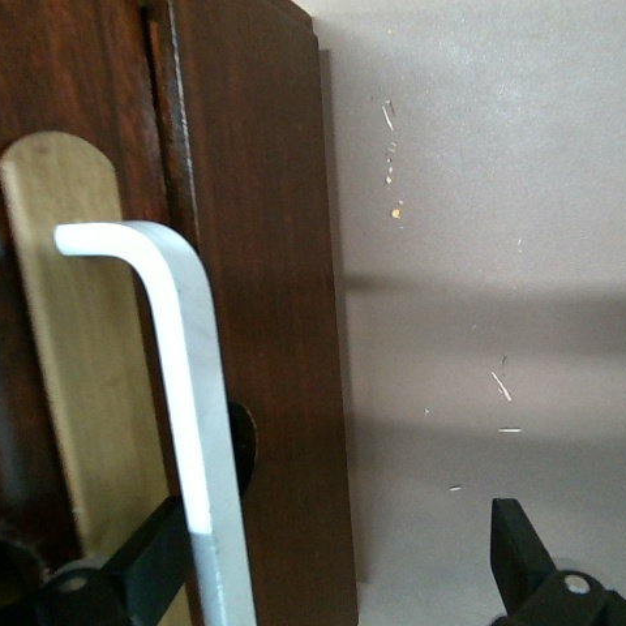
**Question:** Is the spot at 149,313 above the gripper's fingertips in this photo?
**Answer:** Yes.

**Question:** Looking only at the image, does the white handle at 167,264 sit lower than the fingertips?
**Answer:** No.

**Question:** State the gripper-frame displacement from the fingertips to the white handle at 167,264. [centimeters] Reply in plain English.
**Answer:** Should be 3.5 centimeters left, 7.9 centimeters up and 4.7 centimeters back.

